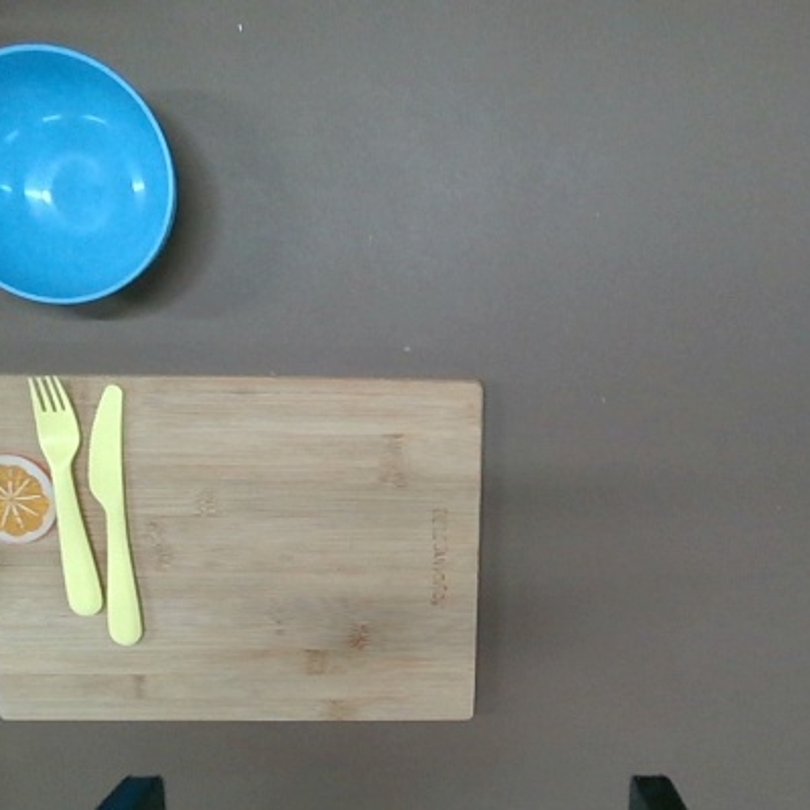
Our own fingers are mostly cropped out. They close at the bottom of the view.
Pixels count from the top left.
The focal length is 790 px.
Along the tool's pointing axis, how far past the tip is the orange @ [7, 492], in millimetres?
339 millimetres from the fingertips.

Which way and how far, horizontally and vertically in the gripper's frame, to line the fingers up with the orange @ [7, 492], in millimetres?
Move 273 millimetres left and 35 millimetres up.

